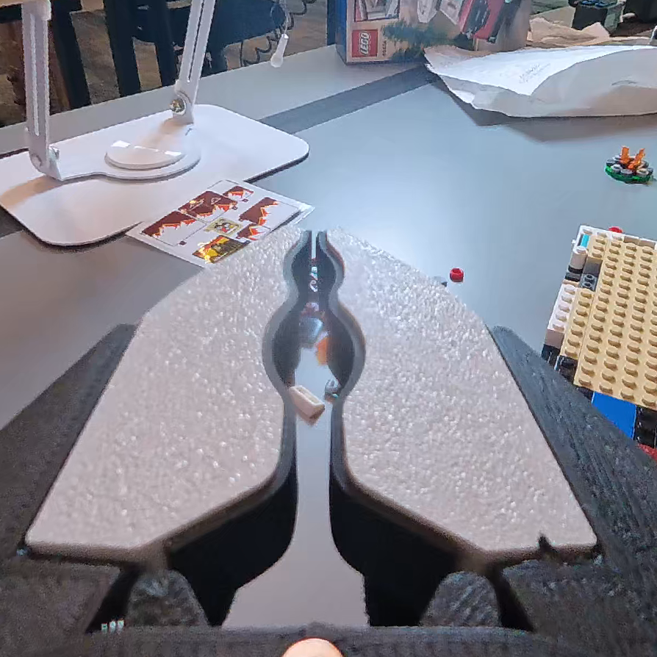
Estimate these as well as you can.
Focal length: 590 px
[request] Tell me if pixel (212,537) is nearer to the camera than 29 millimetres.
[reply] No.
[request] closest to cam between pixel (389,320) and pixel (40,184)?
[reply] Pixel (389,320).
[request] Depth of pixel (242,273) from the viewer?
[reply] 107 millimetres.
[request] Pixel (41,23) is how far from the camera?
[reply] 330 millimetres.
